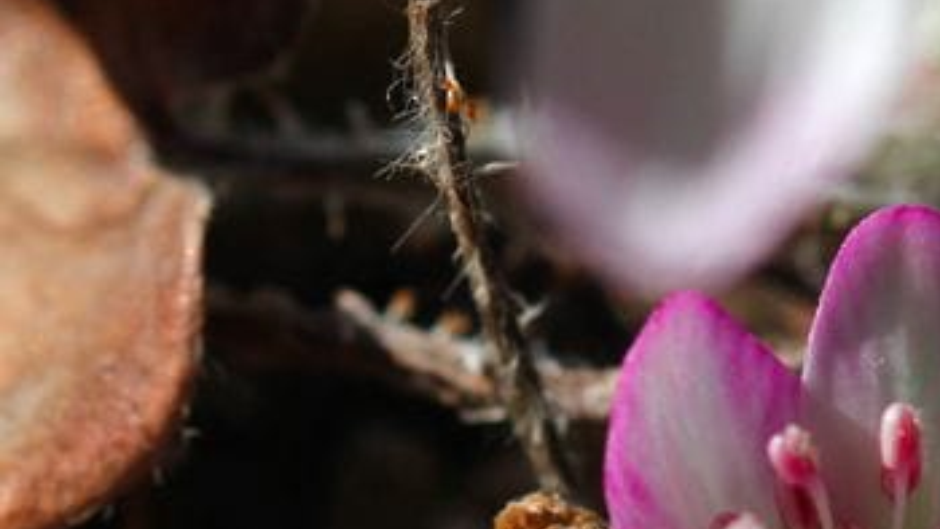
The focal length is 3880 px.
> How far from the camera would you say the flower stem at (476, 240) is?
Approximately 10.4 cm.
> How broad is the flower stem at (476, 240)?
Approximately 0.1 cm.
